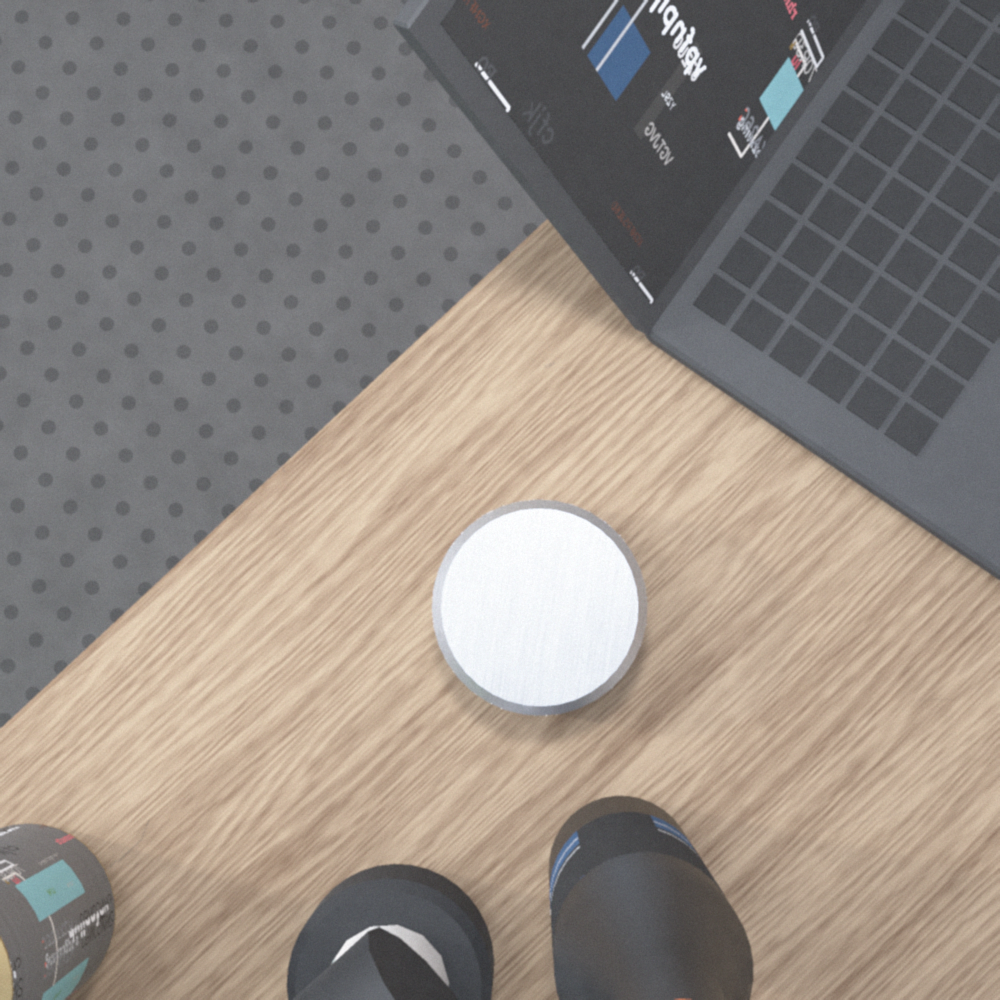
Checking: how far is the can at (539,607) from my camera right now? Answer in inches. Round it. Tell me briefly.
19 inches.
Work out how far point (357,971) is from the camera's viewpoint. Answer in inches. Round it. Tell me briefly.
Looks like 15 inches.
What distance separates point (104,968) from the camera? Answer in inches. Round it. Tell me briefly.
Estimated at 20 inches.
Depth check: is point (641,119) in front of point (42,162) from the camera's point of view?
yes
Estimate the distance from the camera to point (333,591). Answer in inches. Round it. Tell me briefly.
Roughly 21 inches from the viewpoint.
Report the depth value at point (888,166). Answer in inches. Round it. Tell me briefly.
Depth: 20 inches.
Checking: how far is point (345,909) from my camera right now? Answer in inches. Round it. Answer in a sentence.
Point (345,909) sits about 19 inches away.
